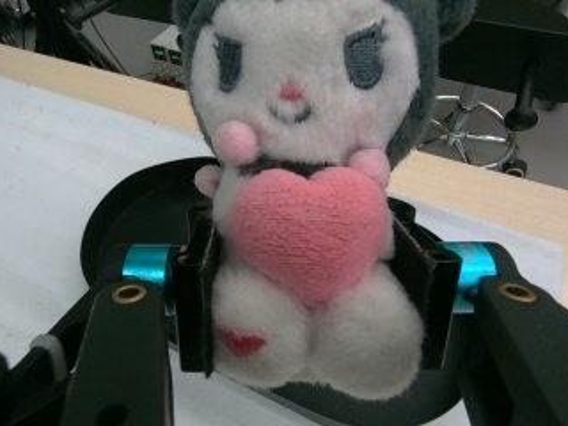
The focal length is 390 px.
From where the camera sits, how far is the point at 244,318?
0.243 ft

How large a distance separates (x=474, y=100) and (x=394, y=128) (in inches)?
52.07

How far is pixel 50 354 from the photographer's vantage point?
0.063m

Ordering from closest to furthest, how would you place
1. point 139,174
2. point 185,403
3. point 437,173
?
point 185,403 → point 139,174 → point 437,173

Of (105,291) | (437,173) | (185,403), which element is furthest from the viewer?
(437,173)

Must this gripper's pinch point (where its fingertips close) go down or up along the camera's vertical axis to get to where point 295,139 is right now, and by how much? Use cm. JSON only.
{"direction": "up", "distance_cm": 2.2}

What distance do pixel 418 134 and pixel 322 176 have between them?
0.028 meters

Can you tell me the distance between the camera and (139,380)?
5.0 centimetres

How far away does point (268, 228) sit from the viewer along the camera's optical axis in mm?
72

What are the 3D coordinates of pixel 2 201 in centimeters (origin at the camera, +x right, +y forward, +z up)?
(-27.1, 35.1, 1.1)

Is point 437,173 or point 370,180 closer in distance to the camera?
point 370,180

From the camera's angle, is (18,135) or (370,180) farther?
(18,135)

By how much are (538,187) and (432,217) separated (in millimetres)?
128

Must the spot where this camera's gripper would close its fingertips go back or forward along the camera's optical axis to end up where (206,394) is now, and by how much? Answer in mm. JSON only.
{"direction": "forward", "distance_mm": 139}

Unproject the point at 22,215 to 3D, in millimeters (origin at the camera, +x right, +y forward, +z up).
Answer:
(-243, 341, -2)

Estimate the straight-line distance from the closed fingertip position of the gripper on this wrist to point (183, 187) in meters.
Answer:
0.262

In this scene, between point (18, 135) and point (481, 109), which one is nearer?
point (18, 135)

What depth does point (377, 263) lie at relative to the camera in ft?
0.274

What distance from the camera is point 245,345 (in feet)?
0.245

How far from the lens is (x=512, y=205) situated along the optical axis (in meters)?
0.372

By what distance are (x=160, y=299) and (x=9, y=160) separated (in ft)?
1.378

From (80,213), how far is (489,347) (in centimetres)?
35.3

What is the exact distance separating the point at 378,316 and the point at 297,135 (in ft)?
0.127

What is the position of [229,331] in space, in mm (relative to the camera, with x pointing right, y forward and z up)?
(-11, 75, -23)

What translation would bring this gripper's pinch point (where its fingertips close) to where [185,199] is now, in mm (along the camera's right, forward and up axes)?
(-91, 236, 19)

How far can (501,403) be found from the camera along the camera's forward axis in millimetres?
68

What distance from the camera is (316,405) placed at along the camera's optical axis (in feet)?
0.738
